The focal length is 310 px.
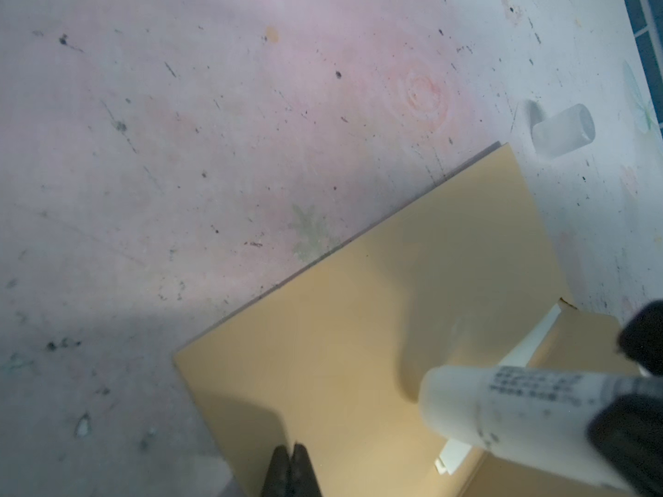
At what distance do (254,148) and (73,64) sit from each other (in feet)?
0.186

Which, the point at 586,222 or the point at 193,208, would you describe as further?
the point at 586,222

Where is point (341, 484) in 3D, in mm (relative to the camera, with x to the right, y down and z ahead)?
(3, 76, 102)

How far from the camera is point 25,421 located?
0.199ft

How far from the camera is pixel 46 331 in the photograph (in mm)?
67

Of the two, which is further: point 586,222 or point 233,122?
point 586,222

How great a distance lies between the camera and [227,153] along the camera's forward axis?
107 mm

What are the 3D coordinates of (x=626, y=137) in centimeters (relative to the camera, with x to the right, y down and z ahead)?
(28.5, -10.0, 36.4)

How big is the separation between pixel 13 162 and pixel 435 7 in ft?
0.739

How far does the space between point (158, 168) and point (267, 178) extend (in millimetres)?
37

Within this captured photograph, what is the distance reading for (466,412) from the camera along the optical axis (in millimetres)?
98

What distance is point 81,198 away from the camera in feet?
0.258

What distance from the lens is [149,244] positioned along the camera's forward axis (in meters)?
0.086

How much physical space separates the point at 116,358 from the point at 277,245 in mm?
59

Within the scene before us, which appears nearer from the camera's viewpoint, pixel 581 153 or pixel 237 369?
pixel 237 369

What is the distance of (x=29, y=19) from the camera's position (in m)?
0.082

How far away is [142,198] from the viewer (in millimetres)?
88

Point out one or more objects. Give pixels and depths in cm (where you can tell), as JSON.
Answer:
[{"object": "letter", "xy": [531, 344], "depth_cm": 18.8}, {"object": "white glue stick", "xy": [504, 408], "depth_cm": 9.0}, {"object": "clear cap", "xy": [562, 130]}, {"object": "table", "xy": [96, 168], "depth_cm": 8.3}, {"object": "envelope", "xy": [360, 312], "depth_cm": 12.2}]
